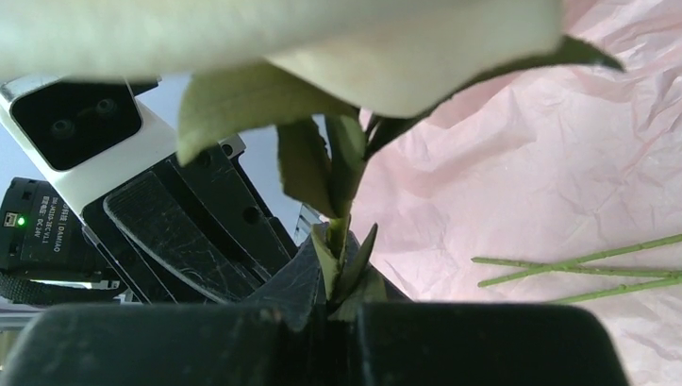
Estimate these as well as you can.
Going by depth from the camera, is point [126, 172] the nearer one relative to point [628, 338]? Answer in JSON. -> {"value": true}
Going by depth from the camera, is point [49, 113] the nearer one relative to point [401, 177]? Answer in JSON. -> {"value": true}
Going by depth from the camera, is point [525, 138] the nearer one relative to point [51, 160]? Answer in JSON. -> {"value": false}
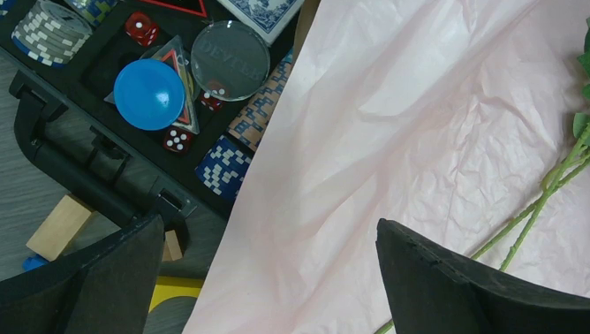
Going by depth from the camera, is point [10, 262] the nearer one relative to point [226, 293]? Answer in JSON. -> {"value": false}
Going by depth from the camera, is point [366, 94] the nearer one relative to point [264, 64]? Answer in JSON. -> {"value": true}
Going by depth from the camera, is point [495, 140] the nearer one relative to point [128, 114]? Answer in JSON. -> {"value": false}
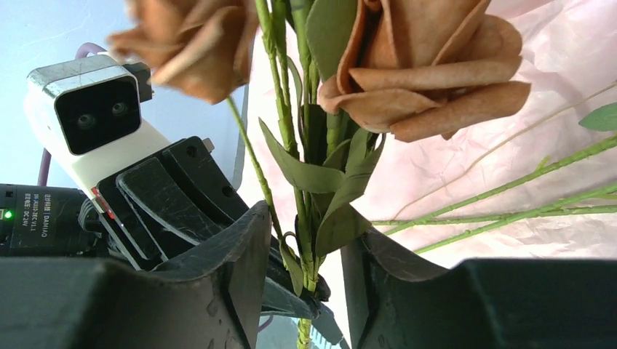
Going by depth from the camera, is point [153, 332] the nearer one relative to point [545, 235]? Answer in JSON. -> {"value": true}
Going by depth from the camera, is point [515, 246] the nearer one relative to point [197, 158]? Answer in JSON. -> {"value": false}
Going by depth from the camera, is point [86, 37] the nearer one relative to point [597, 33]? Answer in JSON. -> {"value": false}
